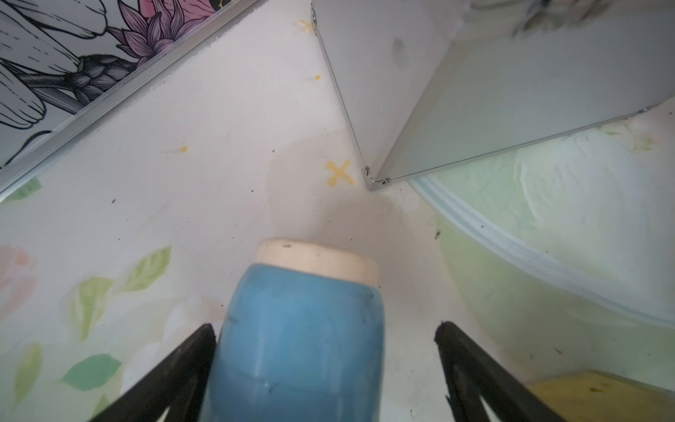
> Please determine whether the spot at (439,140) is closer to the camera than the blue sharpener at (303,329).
No.
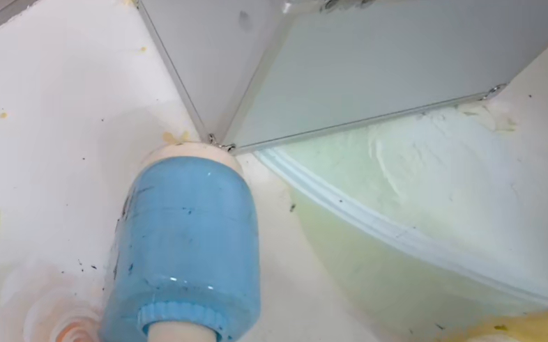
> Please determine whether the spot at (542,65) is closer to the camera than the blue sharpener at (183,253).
No.
